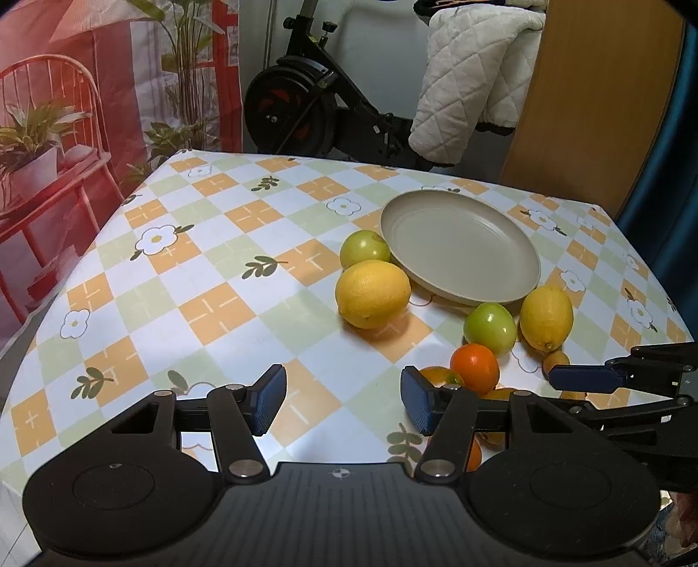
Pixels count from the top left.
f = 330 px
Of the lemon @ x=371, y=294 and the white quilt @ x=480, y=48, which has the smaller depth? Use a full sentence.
Between the lemon @ x=371, y=294 and the white quilt @ x=480, y=48, the one more in the foreground is the lemon.
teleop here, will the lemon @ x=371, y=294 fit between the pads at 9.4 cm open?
yes
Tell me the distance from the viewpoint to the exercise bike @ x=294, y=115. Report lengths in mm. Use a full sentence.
The distance between the lens and the exercise bike @ x=294, y=115 is 1152 mm.
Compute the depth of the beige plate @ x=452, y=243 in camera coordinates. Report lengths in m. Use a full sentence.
Relative to the camera, the beige plate @ x=452, y=243 sits at a depth of 0.371 m.
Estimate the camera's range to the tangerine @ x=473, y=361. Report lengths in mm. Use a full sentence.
In this image, the depth of the tangerine @ x=473, y=361 is roughly 235 mm.
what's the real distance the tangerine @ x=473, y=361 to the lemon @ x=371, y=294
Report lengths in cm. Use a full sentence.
The distance of the tangerine @ x=473, y=361 from the lemon @ x=371, y=294 is about 9.6 cm.
